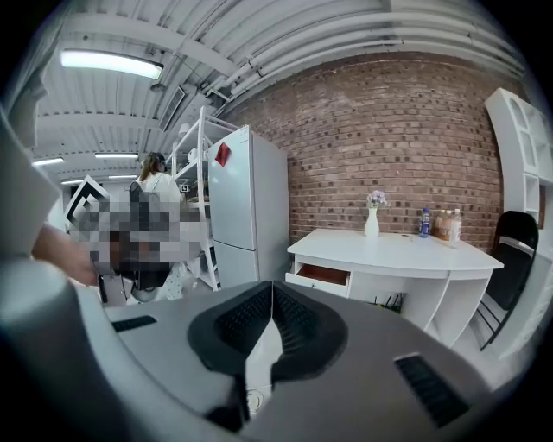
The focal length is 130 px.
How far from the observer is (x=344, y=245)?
27.84 inches

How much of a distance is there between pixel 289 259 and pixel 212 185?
3.379 feet

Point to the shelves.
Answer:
(193, 147)

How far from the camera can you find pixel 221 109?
5.278ft

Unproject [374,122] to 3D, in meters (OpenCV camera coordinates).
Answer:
(0.823, -0.797, 0.775)

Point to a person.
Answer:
(158, 177)

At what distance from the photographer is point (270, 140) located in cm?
136.6

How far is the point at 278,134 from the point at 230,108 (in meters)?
1.21

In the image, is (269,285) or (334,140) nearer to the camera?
(269,285)

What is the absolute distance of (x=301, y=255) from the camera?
2.357 ft

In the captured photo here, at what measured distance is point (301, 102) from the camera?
1.09m

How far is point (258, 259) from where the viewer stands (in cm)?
90.8

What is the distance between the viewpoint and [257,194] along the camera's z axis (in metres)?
0.87

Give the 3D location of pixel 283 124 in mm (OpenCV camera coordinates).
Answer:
(95, -1024, 1247)

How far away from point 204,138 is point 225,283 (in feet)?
4.80

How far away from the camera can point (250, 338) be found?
0.07 m

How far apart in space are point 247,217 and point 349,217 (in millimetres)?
834

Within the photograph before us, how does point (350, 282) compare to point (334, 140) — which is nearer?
point (350, 282)

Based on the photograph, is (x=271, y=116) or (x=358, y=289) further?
(x=271, y=116)
